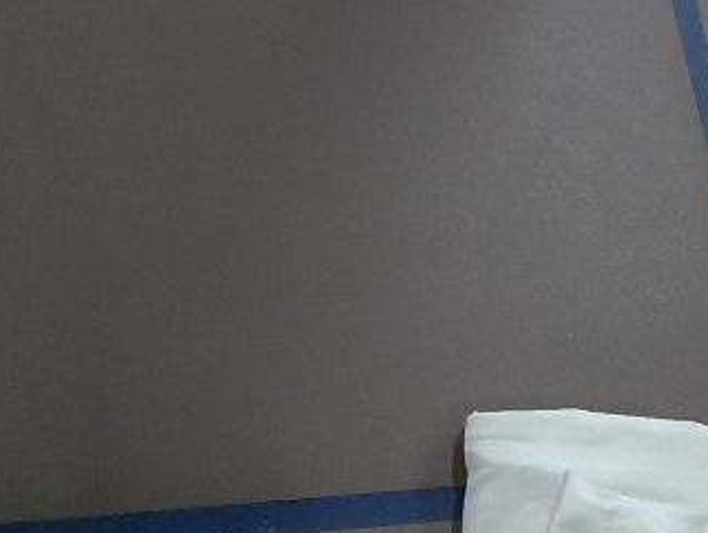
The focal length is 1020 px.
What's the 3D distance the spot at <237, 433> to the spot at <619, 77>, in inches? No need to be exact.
about 7 inches

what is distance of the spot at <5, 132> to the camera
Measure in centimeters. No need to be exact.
about 34 centimeters

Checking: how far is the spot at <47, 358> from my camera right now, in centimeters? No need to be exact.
about 31 centimeters

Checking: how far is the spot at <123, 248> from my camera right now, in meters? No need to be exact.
about 0.32 meters

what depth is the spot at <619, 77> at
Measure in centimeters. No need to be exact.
about 36 centimeters

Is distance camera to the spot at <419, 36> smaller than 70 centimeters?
yes

